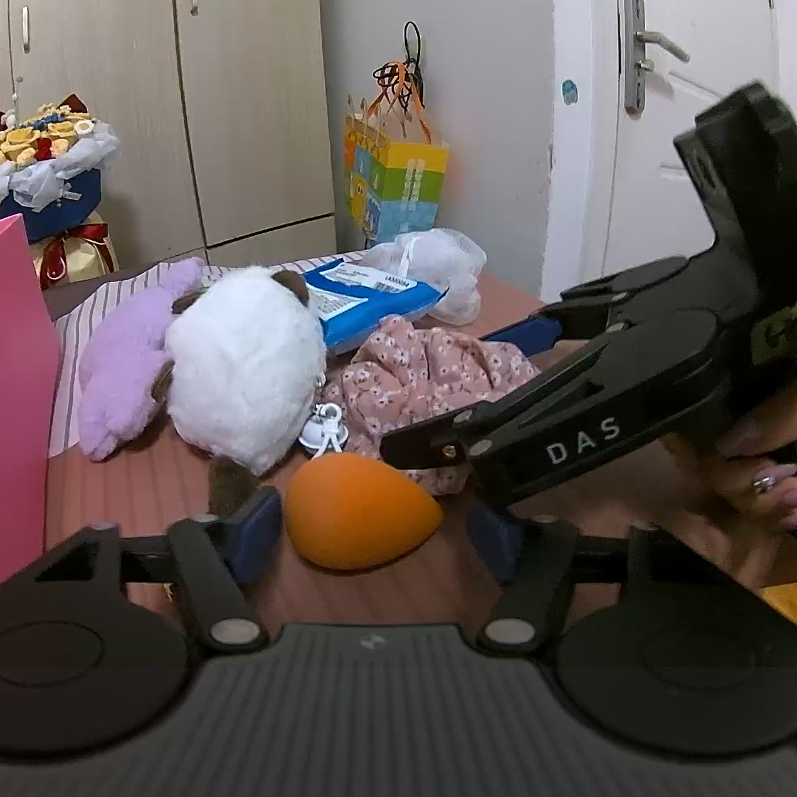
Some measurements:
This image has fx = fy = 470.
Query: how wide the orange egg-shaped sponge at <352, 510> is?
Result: Somewhere near 46 mm.
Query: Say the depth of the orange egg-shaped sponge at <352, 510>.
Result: Its depth is about 142 mm.
